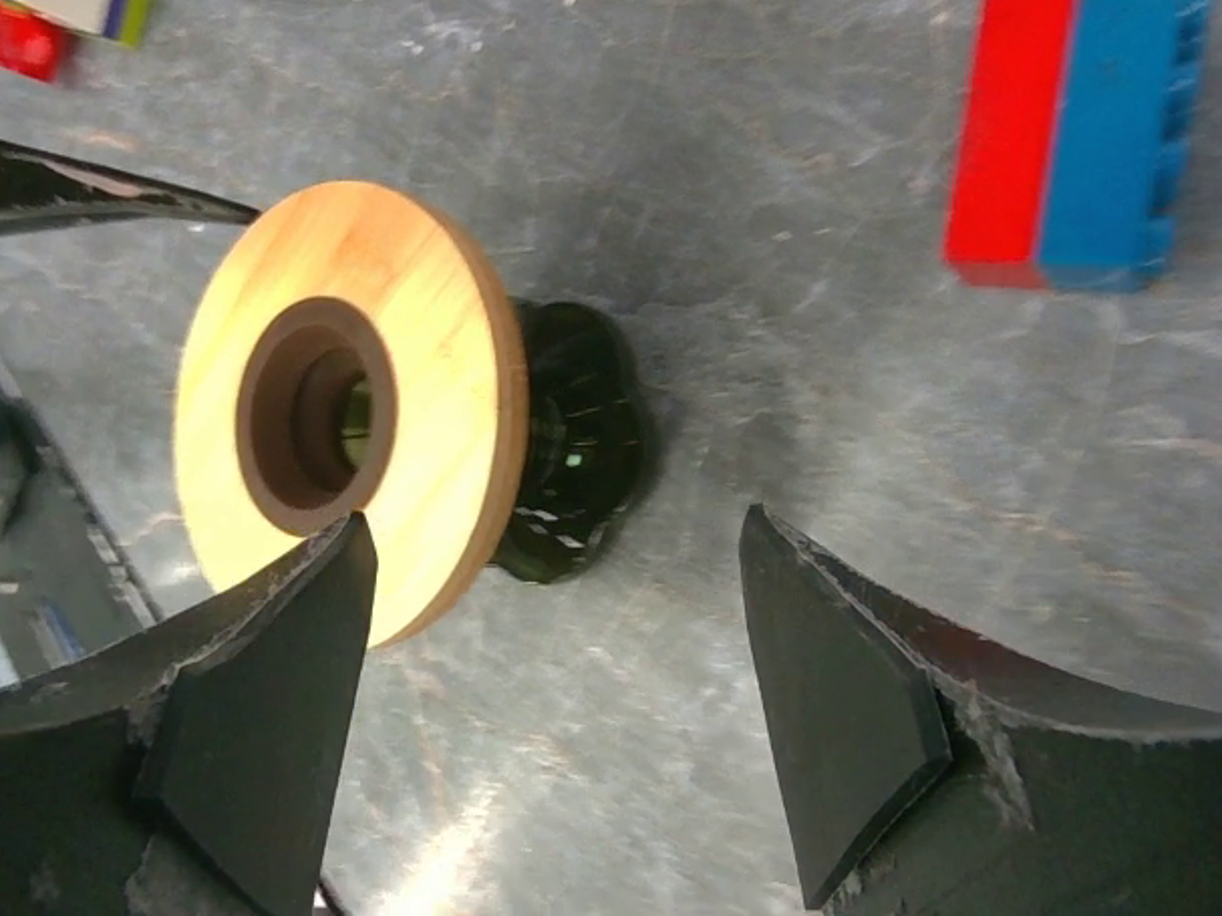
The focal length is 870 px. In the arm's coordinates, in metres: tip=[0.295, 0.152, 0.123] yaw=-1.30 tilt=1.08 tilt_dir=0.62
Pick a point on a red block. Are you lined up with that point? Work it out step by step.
Red block: at (1005, 125)
Spot straight below the gripper: (785, 524)
Gap right in the image ≈ 0.064 m
Gap up in the image ≈ 0.089 m
Image right, in the arm's axes = (cos(yaw), sin(yaw)) = (cos(-1.30), sin(-1.30)) = (0.267, -0.964)
Image up, in the arm's axes = (-sin(yaw), cos(yaw)) = (0.964, 0.267)
Move = gap right · image right + gap up · image up = 0.064 · (0.267, -0.964) + 0.089 · (0.964, 0.267) = (0.103, -0.038) m
Goal = tip + move = (0.295, 0.152) + (0.103, -0.038) = (0.398, 0.114) m
Length of the move = √(0.103² + (-0.038)²) = 0.110 m
Lined up (within 0.02 m)? 0.110 ≥ 0.02, so no
